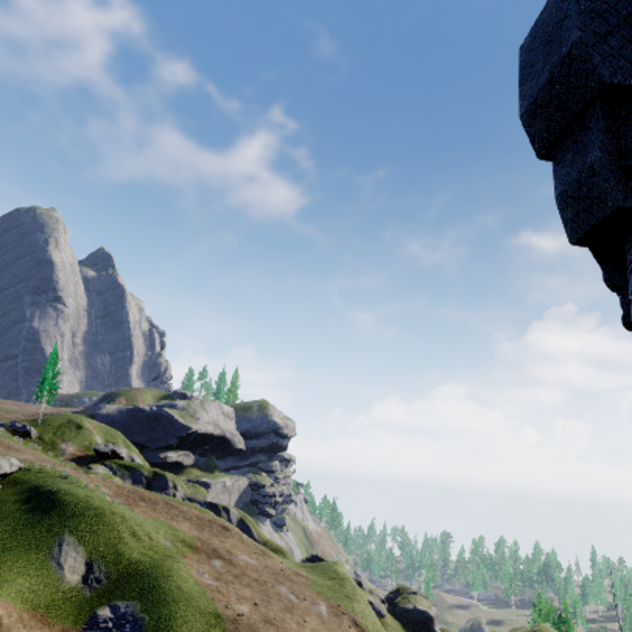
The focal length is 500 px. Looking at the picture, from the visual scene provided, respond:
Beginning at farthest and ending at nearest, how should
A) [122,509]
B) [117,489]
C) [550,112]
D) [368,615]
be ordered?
[117,489] > [122,509] > [368,615] > [550,112]

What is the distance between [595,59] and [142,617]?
99.6ft

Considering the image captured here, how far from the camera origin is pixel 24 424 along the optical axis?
187 feet

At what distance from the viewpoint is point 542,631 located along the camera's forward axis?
4388cm

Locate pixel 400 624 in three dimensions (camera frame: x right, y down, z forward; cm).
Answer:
(874, 3259, 5088)

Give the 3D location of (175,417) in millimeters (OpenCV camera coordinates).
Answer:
(-22234, 16187, 75884)

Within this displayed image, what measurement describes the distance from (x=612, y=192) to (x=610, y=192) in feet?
0.05

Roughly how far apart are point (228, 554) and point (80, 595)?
1141cm

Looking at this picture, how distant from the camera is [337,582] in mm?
35585

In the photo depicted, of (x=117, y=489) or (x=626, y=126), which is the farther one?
(x=117, y=489)

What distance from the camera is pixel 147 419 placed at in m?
75.2

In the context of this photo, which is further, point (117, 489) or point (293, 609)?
point (117, 489)

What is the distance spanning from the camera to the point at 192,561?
33.6 meters

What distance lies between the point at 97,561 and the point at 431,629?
39423 millimetres

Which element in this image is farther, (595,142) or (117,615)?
(117,615)

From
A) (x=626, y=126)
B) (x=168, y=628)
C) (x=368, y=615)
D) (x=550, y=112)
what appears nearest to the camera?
(x=626, y=126)

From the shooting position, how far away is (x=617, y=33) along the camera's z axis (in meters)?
5.89

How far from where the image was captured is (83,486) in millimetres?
36628

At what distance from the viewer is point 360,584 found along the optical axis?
5248cm

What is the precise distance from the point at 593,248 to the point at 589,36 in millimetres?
2329

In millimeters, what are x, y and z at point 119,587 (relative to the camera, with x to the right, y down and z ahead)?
(-11884, 16372, 28374)

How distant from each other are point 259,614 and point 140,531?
36.2 ft

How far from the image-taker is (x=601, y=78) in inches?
224
